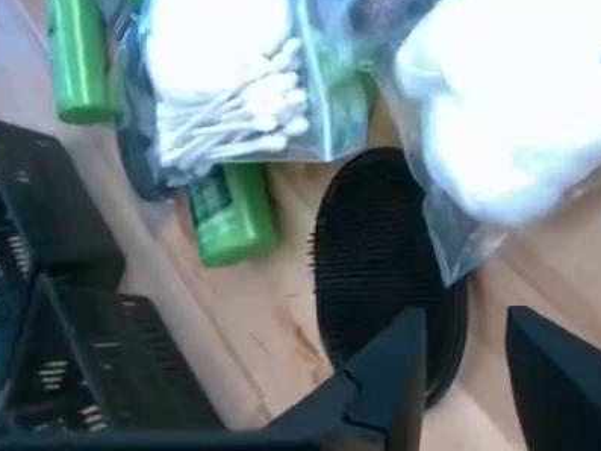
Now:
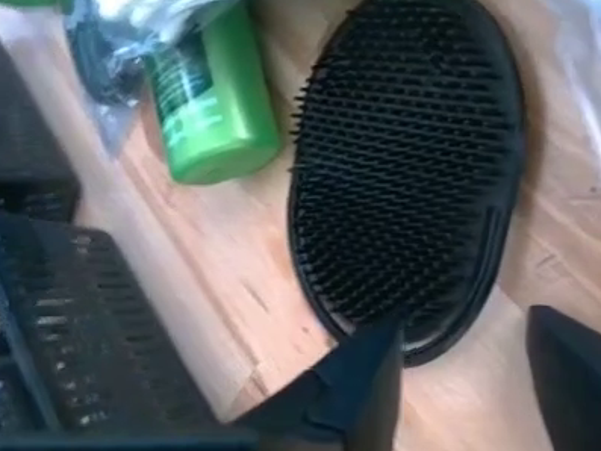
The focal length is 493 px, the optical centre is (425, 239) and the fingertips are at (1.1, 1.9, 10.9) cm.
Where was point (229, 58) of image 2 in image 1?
[243, 187]
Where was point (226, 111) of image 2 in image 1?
[241, 220]
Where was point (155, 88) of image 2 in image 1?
[191, 202]
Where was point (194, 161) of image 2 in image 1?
[220, 253]
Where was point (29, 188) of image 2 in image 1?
[89, 265]
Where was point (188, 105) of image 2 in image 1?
[216, 215]
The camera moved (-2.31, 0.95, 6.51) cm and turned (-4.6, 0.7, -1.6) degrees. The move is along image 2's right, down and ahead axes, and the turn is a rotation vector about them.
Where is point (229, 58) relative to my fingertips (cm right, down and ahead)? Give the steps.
In image 1: (243, 187)
Lens distortion: small
Without the rotation = (243, 187) rotated by (4.6, -0.7, 1.6) degrees = (236, 141)
Shift in y = 141 - 58 = 83 px
Pixels from centre = 141 - 239 = -98 px
Depth = (focal length * move down - pixels from centre * move ahead) / shift = (493 * 0.95 - (-98) * 6.51) / 83 = (468.35 - (-637.98)) / 83 = 1106.33 / 83 = 13.3 cm
Right of the camera = (x - centre x) * depth / focal length = (229 - 425) * 13.3 / 493 = -5.3 cm
Down from the camera = (y - centre y) * depth / focal length = (58 - 239) * 13.3 / 493 = -4.9 cm
From the fingertips = (right, down, depth) - fingertips = (-5.3, -4.9, 13.3) - (1.1, 1.9, 10.9) = (-6.4, -6.8, 2.4) cm
Would the fingertips close on that exact spot? no
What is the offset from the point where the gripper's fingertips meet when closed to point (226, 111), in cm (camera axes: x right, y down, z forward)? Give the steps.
In image 1: (241, 220)
Lens distortion: small
Without the rotation = (241, 220) rotated by (4.6, -0.7, 1.6) degrees = (234, 175)
Shift in y = 175 - 111 = 64 px
Pixels from centre = 175 - 239 = -64 px
Depth = (focal length * move down - pixels from centre * move ahead) / shift = (493 * 0.95 - (-64) * 6.51) / 64 = (468.35 - (-416.64)) / 64 = 884.99 / 64 = 13.8 cm
Right of the camera = (x - centre x) * depth / focal length = (226 - 425) * 13.8 / 493 = -5.6 cm
Down from the camera = (y - centre y) * depth / focal length = (111 - 239) * 13.8 / 493 = -3.6 cm
From the fingertips = (right, down, depth) - fingertips = (-5.6, -3.6, 13.8) - (1.1, 1.9, 10.9) = (-6.7, -5.5, 2.9) cm
Would the fingertips close on that exact spot? no
